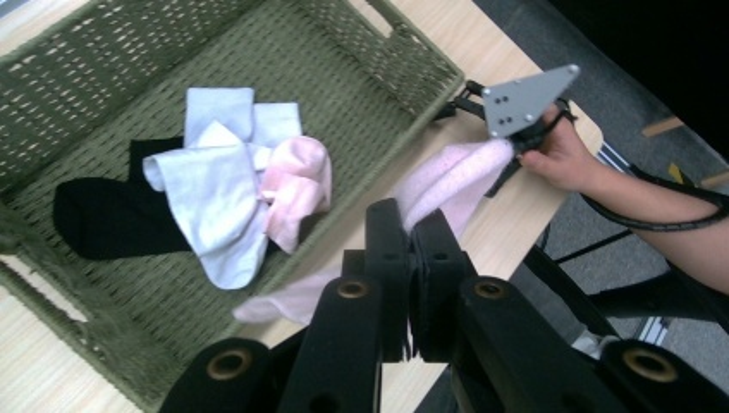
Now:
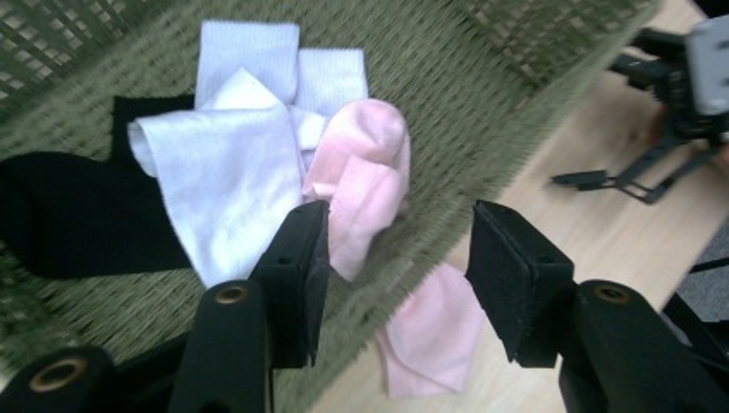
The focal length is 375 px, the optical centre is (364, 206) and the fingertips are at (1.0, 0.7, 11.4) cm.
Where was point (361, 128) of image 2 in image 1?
[295, 155]
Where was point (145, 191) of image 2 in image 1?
[154, 200]
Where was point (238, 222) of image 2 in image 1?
[215, 216]
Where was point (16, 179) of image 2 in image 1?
[68, 196]
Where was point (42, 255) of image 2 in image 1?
[85, 245]
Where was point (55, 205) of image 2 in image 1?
[94, 212]
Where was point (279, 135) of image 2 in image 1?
[240, 161]
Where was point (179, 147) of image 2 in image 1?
[178, 171]
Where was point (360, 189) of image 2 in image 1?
[290, 193]
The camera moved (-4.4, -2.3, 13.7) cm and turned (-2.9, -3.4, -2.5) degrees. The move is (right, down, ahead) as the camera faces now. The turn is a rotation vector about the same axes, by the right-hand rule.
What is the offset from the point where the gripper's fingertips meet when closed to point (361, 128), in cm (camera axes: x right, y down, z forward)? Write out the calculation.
In image 1: (295, 155)
Lens distortion: small
Corrected for the turn = (295, 155) rotated by (2.9, 3.4, 2.5) degrees = (320, 134)
Shift in x = 320 - 361 = -41 px
Pixels from centre = 320 - 364 = -44 px
Depth = (focal length × move right - pixels from centre × move ahead) / shift = (375 × (-4.4) - (-44) × 13.7) / (-41) = (-1650 - (-602.8)) / (-41) = -1047.2 / (-41) = 25.5 cm
Right of the camera = (x - centre x) × depth / focal length = (361 - 364) × 25.5 / 375 = -0.2 cm
Down from the camera = (y - centre y) × depth / focal length = (128 - 206) × 25.5 / 375 = -5.3 cm
From the fingertips = (right, down, depth) - fingertips = (-0.2, -5.3, 25.5) - (1.0, 0.7, 11.4) = (-1.2, -6.0, 14.1) cm
Would the fingertips close on that exact spot? no
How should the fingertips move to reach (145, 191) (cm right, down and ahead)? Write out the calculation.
In image 1: (154, 200)
Lens distortion: small
Corrected for the turn = (154, 200) rotated by (2.9, 3.4, 2.5) degrees = (183, 173)
Shift in x = 183 - 145 = 38 px
Pixels from centre = 183 - 364 = -181 px
Depth = (focal length × move right - pixels from centre × move ahead) / shift = (375 × (-4.4) - (-181) × 13.7) / 38 = (-1650 - (-2479.7)) / 38 = 829.7 / 38 = 21.8 cm
Right of the camera ≈ -12.9 cm
Down from the camera ≈ -0.9 cm
From the fingertips = (right, down, depth) - fingertips = (-12.9, -0.9, 21.8) - (1.0, 0.7, 11.4) = (-13.9, -1.6, 10.4) cm
Would the fingertips close on that exact spot? no
